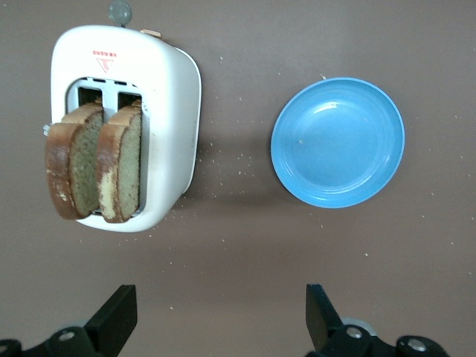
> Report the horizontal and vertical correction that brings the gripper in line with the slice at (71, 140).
left by 5.3in and up by 3.5in
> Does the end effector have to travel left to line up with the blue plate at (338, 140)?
no
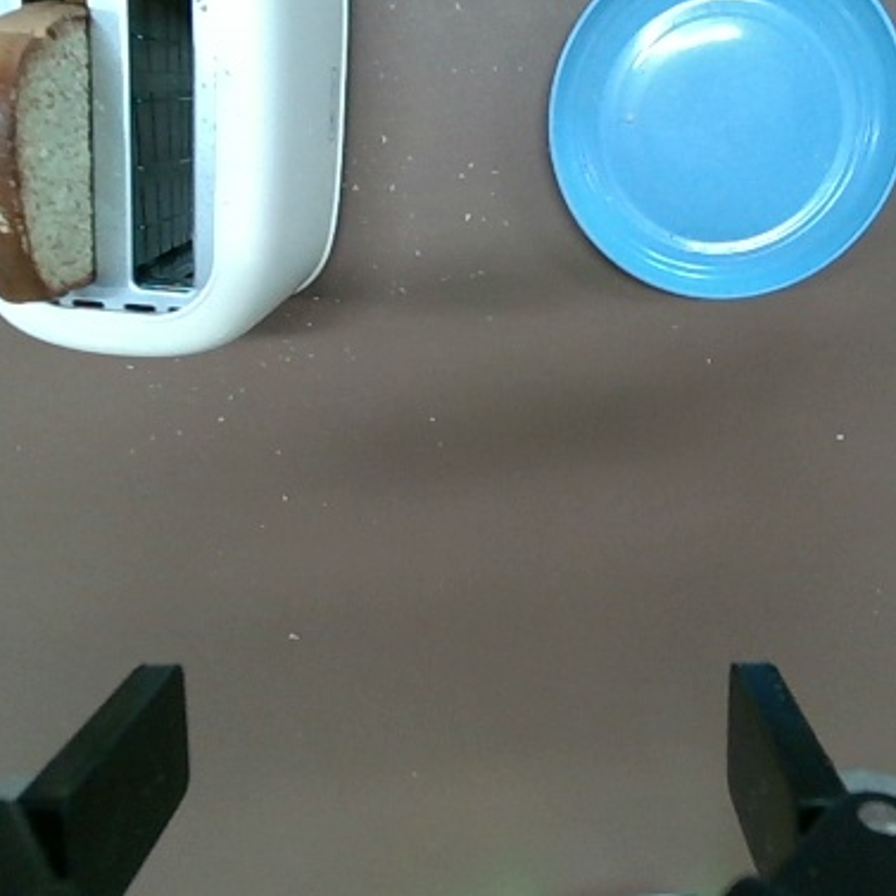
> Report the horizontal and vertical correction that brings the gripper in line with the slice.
left by 6.2in and up by 5.1in
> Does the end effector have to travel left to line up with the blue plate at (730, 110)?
no
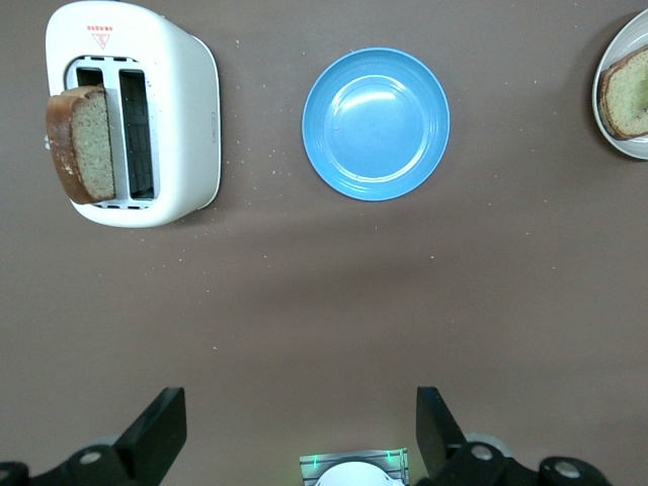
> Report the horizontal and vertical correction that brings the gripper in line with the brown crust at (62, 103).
left by 8.6in and up by 6.7in
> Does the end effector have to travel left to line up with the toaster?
yes
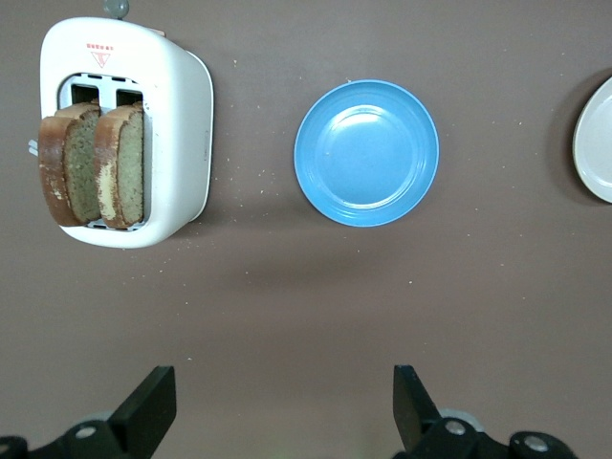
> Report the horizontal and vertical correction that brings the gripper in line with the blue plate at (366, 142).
right by 3.5in and up by 6.2in
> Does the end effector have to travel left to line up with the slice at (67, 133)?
yes
